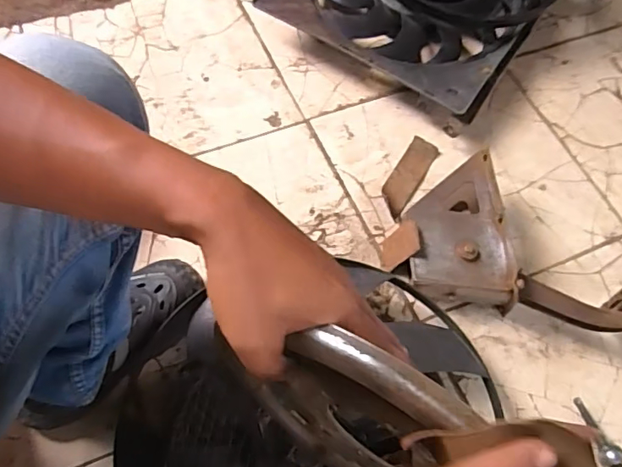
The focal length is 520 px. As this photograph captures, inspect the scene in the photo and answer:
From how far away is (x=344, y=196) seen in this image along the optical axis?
0.845 meters

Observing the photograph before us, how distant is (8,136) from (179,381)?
48.0cm

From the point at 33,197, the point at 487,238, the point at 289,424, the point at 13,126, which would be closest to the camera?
the point at 13,126

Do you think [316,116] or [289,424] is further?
[316,116]

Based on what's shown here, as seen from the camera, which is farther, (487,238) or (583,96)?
(583,96)

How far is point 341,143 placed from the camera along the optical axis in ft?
2.927

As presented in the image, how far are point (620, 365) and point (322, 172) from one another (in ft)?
1.729

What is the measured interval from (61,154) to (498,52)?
83.7 cm

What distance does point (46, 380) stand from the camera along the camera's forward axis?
531 mm

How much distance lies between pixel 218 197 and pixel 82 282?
19.6cm

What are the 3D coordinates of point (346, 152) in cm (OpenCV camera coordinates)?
(5.9, -13.5, 88.6)

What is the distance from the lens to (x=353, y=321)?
0.292m

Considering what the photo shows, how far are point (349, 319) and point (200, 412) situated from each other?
0.321 metres

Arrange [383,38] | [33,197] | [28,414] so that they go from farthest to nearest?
[383,38], [28,414], [33,197]

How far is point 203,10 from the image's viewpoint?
100.1 centimetres

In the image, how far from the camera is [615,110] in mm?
956

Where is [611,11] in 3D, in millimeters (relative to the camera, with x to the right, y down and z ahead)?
(585, -429, 1065)

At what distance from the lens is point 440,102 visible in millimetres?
860

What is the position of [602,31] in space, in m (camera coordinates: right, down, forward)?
(0.559, -0.383, 1.043)

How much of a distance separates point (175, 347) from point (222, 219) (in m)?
0.480

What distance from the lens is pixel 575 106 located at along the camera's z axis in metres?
0.960

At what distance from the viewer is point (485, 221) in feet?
2.448
